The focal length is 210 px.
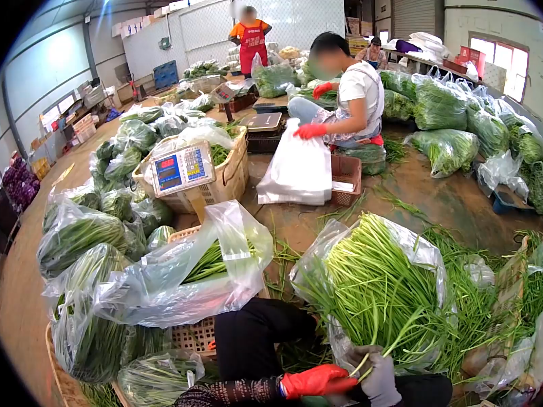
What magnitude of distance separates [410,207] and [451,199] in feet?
1.21

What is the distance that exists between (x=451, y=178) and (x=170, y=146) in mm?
1829

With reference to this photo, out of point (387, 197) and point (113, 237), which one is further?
point (387, 197)

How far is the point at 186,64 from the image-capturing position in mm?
4727

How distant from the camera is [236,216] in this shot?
37.6cm

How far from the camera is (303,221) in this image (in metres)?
1.07

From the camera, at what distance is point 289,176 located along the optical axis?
1.08m

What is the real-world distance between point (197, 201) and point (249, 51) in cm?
212.8

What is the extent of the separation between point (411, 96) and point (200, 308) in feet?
6.61

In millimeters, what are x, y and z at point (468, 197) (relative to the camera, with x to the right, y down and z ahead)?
(1360, -55, 961)

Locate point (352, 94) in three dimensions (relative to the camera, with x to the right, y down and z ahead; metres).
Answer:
(0.402, -0.562, 0.897)

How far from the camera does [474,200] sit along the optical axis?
36.81 inches

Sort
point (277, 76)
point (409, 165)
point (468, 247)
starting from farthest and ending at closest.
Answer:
point (277, 76) → point (409, 165) → point (468, 247)

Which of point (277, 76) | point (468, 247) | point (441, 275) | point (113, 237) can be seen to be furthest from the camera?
point (277, 76)

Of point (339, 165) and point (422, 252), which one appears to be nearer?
point (422, 252)

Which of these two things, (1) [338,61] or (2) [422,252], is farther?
(1) [338,61]

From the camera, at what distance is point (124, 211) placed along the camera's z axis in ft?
2.79

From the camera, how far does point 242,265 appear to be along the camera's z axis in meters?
0.36

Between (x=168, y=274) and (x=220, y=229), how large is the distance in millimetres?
256

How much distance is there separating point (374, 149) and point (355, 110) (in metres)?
0.31

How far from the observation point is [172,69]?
482.1 centimetres

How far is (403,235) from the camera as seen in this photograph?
1.944 feet

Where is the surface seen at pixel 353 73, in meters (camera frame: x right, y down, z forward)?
(0.408, -0.676, 0.859)
